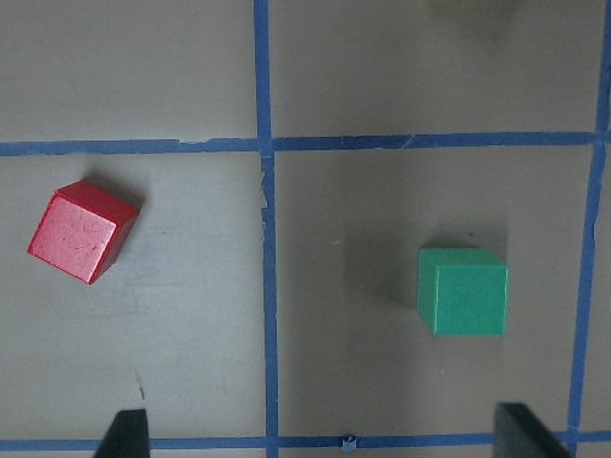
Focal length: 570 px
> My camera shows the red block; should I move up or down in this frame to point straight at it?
up
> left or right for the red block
left
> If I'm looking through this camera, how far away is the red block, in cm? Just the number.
37.0
